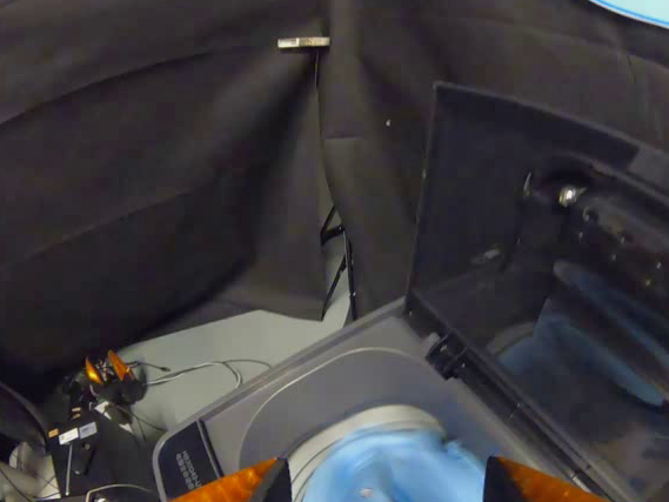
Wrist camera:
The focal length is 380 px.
[INFO] distance from the small clip at pixel (x=303, y=44) to the surface at (x=175, y=469): 873 millimeters
[INFO] the surface at (x=570, y=68) to the surface at (x=215, y=135) straight line: 709 millimeters
